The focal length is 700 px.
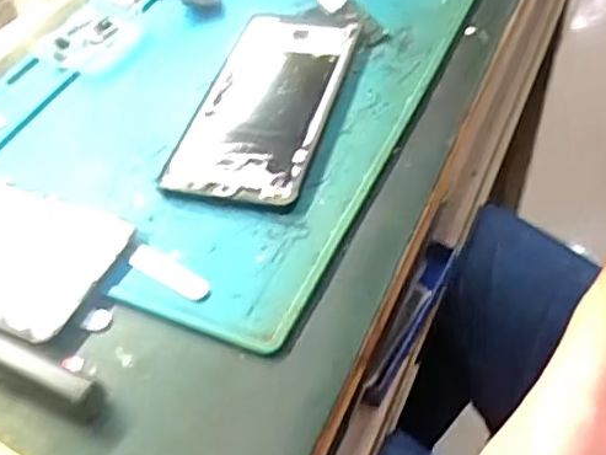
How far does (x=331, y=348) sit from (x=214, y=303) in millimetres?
57

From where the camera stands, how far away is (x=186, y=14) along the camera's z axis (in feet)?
1.577

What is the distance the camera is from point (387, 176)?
0.358 meters

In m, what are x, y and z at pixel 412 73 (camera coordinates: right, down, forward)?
(0.065, -0.091, 0.416)

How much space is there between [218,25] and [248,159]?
0.489 feet

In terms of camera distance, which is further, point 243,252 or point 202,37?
point 202,37

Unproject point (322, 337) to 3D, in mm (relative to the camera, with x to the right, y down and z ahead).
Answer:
(9, 49, 308)

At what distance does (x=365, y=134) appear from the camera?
383mm

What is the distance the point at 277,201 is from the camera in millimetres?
351

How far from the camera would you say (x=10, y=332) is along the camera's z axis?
309 millimetres

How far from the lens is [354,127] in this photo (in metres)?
0.387

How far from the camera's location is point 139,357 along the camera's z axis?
0.304m

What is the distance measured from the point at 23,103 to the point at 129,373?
8.27 inches

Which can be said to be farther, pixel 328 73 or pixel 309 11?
pixel 309 11

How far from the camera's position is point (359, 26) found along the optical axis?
1.445 feet

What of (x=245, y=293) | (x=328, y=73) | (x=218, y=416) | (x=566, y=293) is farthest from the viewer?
(x=566, y=293)

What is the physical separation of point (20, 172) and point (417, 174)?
0.697 feet

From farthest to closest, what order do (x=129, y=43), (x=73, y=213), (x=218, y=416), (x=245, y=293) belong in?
(x=129, y=43) → (x=73, y=213) → (x=245, y=293) → (x=218, y=416)

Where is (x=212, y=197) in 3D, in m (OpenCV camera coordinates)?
(-0.046, -0.015, 0.358)

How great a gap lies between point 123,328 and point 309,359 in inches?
3.34

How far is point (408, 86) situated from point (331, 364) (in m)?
0.180

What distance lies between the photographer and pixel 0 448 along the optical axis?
277mm

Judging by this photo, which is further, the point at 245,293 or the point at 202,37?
the point at 202,37
